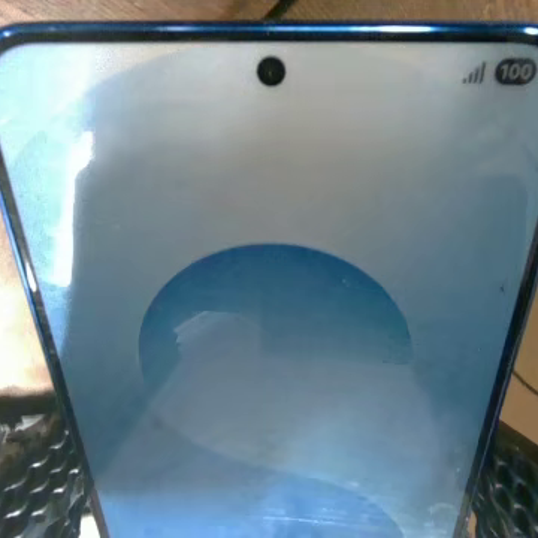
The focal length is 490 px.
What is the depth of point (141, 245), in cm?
7.0
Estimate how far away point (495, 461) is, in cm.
8.8
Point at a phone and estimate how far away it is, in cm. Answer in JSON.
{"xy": [278, 184], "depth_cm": 6.5}
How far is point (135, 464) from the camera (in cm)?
9.0
